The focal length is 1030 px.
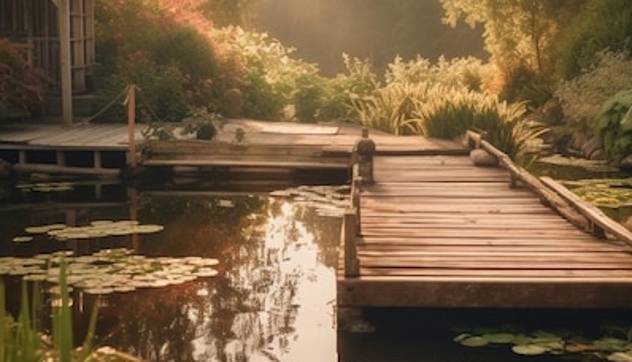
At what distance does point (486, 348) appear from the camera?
22.7ft

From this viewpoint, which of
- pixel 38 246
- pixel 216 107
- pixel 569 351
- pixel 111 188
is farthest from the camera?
pixel 216 107

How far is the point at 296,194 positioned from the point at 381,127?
6.64 meters

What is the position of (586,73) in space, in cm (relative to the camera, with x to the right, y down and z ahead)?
(610, -242, 2292)

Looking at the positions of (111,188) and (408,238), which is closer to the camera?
(408,238)

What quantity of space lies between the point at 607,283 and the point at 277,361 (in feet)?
7.65

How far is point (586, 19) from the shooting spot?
25308 millimetres

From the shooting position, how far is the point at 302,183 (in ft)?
51.5

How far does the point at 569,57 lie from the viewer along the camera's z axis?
25.0 meters

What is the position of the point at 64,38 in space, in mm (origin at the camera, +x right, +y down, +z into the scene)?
(-4527, -2561, 18939)

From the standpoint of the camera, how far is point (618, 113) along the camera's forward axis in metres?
18.5

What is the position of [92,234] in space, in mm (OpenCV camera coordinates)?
(-2277, 545, 10698)

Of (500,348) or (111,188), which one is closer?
(500,348)

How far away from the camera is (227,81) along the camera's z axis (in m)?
22.9

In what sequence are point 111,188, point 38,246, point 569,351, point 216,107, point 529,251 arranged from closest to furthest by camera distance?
point 569,351 < point 529,251 < point 38,246 < point 111,188 < point 216,107

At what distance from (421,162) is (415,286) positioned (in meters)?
7.85

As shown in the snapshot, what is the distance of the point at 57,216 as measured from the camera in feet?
39.5

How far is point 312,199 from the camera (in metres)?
13.7

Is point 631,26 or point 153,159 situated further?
point 631,26

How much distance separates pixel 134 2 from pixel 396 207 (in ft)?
49.0

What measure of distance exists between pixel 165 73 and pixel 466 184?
10147 millimetres

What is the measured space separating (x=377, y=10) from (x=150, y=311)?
49.6 metres

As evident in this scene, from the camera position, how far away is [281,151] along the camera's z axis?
1597 cm
